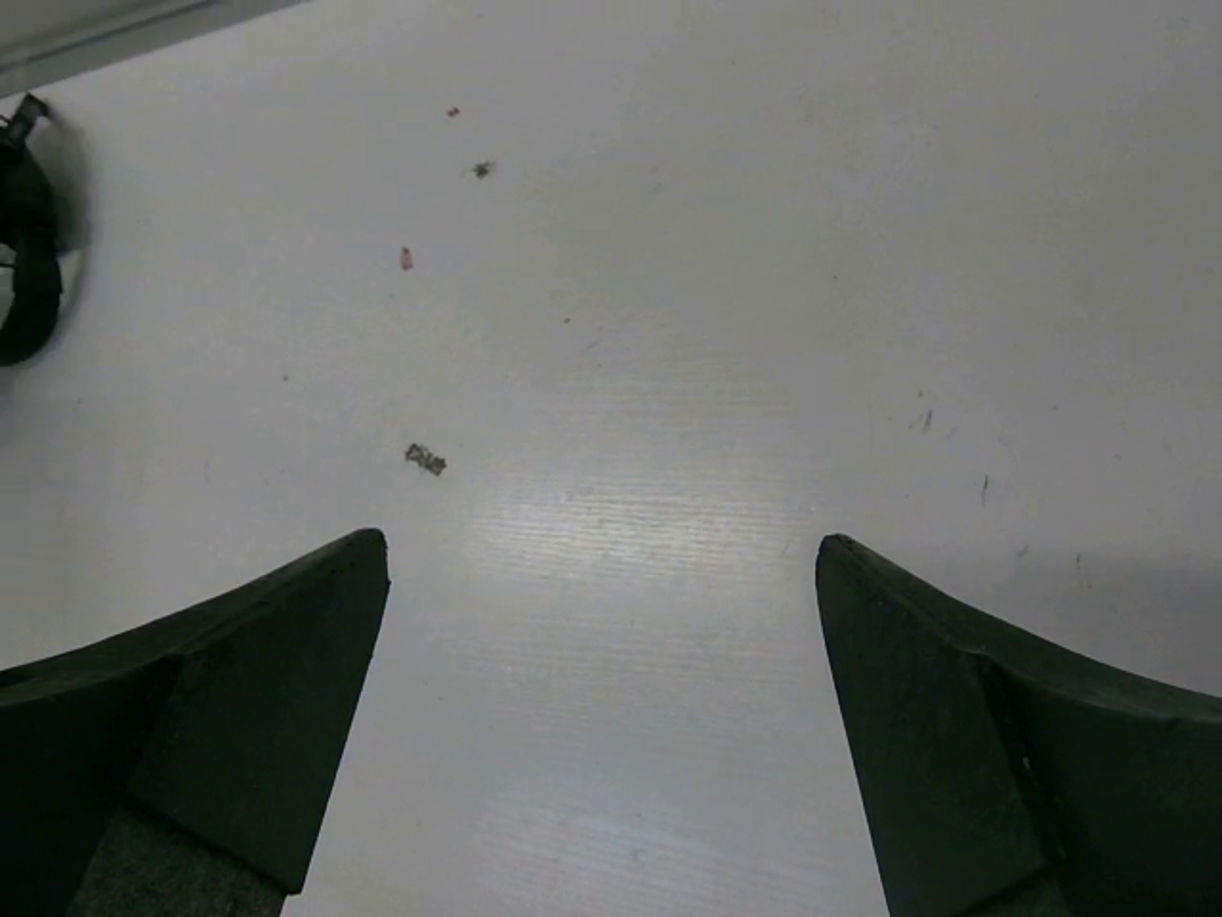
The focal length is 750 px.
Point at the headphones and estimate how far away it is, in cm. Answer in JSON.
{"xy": [23, 249], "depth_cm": 53.2}
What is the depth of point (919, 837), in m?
0.098
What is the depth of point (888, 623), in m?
0.109
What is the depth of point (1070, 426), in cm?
30.1
